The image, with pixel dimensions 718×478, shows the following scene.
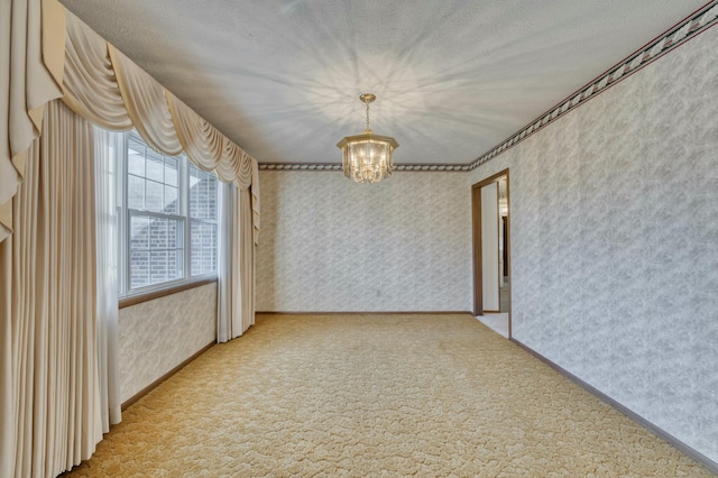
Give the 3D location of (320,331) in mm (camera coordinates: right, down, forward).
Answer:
(-538, 1287, 4168)

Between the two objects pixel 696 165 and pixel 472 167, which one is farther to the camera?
pixel 472 167

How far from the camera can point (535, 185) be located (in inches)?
131

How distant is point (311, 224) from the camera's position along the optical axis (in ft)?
16.6

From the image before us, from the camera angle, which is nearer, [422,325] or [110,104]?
[110,104]

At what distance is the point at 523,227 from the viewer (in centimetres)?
358

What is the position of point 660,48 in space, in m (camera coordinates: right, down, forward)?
(1.92, -1.21, 1.91)

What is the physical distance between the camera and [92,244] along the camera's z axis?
5.96 feet

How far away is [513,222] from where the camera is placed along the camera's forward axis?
12.5ft

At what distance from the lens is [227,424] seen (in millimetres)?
2105

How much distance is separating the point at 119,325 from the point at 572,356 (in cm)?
375

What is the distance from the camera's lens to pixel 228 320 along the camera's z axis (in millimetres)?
3777

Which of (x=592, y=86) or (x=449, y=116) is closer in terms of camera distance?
(x=592, y=86)

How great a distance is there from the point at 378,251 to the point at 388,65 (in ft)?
10.7

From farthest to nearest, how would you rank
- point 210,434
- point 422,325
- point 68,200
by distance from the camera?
1. point 422,325
2. point 210,434
3. point 68,200

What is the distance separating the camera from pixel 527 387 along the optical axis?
2609 millimetres

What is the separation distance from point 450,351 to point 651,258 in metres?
2.04

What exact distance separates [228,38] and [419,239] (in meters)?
3.94

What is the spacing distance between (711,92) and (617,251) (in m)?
1.10

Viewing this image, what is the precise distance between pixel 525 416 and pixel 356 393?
4.21 feet

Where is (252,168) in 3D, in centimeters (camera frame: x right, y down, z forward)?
(-155, -102, 438)

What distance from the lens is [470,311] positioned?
511 centimetres

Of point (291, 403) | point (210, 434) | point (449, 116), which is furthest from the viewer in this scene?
point (449, 116)
